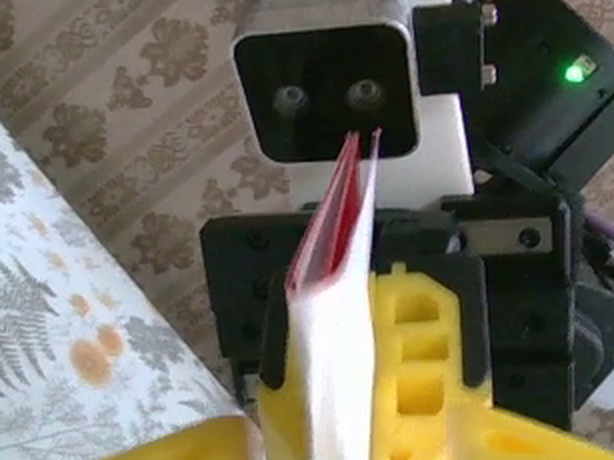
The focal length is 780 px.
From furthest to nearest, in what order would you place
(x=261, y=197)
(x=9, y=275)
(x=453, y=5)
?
(x=261, y=197), (x=9, y=275), (x=453, y=5)

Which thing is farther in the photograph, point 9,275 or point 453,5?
point 9,275

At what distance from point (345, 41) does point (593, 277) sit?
191 millimetres

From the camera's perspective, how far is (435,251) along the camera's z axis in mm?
196

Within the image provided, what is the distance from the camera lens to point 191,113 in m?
0.76

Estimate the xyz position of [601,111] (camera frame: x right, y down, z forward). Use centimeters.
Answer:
(10.3, -4.2, 26.6)

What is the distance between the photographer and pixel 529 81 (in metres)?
0.26

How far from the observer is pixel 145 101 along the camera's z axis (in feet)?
2.51

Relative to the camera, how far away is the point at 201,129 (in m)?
0.77

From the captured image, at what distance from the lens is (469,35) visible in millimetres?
179

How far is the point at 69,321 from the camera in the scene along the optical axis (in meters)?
0.64

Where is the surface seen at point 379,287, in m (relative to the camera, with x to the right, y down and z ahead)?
(0.017, 0.013, 0.187)

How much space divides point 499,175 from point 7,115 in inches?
25.47

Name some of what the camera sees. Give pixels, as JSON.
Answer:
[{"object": "letter", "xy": [335, 403]}]

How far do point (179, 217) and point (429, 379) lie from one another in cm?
64.3

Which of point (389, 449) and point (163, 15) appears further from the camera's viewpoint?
point (163, 15)

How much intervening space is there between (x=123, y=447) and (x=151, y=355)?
0.374ft

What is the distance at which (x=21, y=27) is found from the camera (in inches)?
29.90
